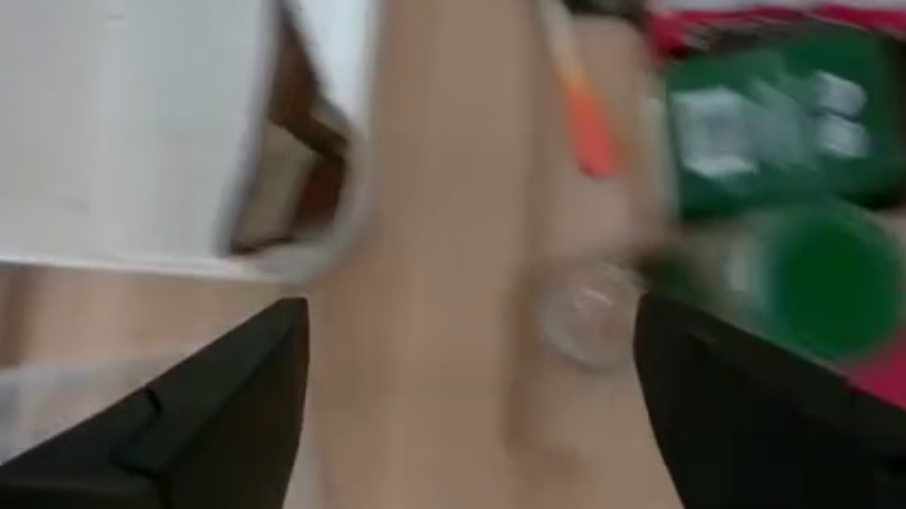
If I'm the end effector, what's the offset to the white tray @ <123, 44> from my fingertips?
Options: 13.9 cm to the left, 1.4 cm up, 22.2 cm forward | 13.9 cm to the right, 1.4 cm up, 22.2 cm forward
13.9 cm to the left, 1.4 cm up, 22.2 cm forward

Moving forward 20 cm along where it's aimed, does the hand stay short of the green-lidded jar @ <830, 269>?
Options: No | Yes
No

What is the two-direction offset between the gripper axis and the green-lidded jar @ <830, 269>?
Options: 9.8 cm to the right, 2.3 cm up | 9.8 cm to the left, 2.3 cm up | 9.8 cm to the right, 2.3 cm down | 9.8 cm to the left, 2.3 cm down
9.8 cm to the right, 2.3 cm down

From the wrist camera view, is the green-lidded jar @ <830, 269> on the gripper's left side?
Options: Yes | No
No

